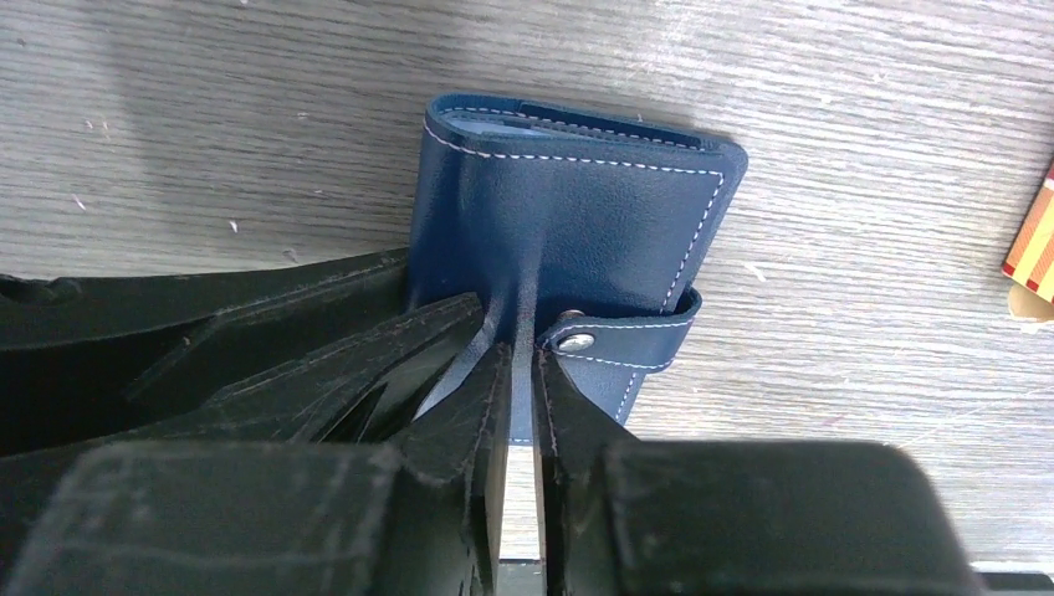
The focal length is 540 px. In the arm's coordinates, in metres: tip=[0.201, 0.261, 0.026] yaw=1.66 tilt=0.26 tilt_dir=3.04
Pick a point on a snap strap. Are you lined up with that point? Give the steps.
Snap strap: at (622, 342)
Where the gripper would land: (518, 360)
Offset right in the picture ≈ 0.027 m
Offset up in the picture ≈ 0.009 m
Picture right, in the arm's axes = (cos(yaw), sin(yaw)) = (cos(1.66), sin(1.66)) = (-0.089, 0.996)
Picture up, in the arm's axes = (-sin(yaw), cos(yaw)) = (-0.996, -0.089)
Move = offset right × picture right + offset up × picture up = 0.027 × (-0.089, 0.996) + 0.009 × (-0.996, -0.089) = (-0.011, 0.026) m
Goal = tip + move = (0.201, 0.261) + (-0.011, 0.026) = (0.190, 0.287) m
Distance to move = √((-0.011)² + 0.026²) = 0.028 m
Lined up (within 0.02 m)? 0.028 ≥ 0.02, so no
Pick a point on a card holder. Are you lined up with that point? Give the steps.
Card holder: at (584, 211)
Where the gripper would land: (518, 360)
Offset right in the picture ≈ 0.015 m
Offset up in the picture ≈ 0.047 m
Picture right, in the arm's axes = (cos(yaw), sin(yaw)) = (cos(1.66), sin(1.66)) = (-0.089, 0.996)
Picture up, in the arm's axes = (-sin(yaw), cos(yaw)) = (-0.996, -0.089)
Move = offset right × picture right + offset up × picture up = 0.015 × (-0.089, 0.996) + 0.047 × (-0.996, -0.089) = (-0.048, 0.011) m
Goal = tip + move = (0.201, 0.261) + (-0.048, 0.011) = (0.153, 0.272) m
Distance to move = √((-0.048)² + 0.011²) = 0.049 m
Lined up (within 0.02 m)? 0.049 ≥ 0.02, so no
